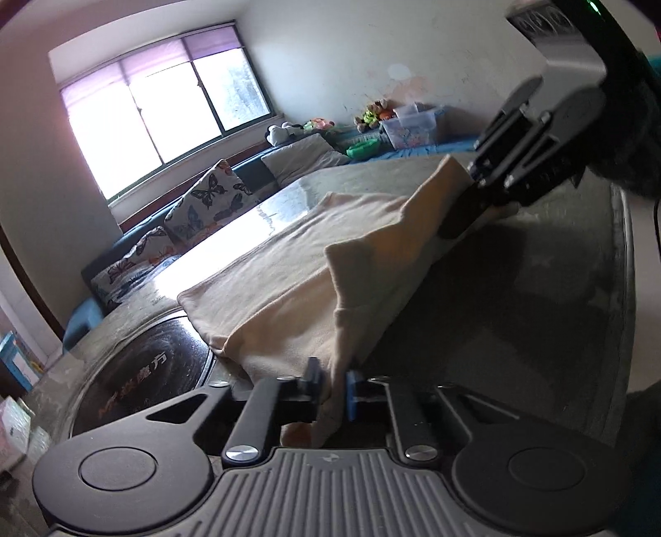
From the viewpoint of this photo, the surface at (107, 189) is 82.4 inches away.
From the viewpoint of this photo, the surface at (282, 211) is 21.2 inches away.
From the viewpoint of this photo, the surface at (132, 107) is 79.3 inches away.
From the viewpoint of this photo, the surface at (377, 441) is 5.2 inches away.
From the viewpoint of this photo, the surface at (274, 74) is 102.0 inches away.
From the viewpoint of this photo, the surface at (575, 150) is 4.2 inches away.
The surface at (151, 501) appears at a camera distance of 1.5 inches.
